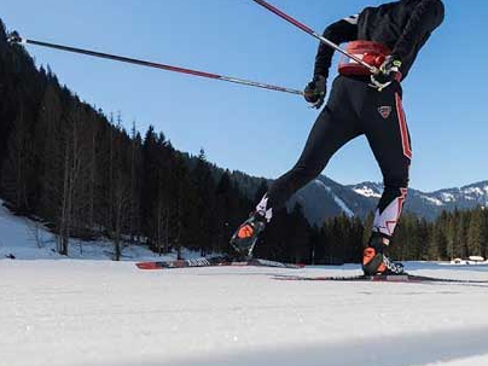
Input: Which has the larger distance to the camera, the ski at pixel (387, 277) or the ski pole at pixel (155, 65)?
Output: the ski pole
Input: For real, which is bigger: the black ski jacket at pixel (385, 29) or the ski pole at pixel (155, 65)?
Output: the ski pole
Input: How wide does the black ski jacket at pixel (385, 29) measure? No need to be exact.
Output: 0.4 m
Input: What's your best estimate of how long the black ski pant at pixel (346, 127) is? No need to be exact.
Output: 0.9 m
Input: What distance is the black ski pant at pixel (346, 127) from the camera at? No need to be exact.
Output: 3.1 m
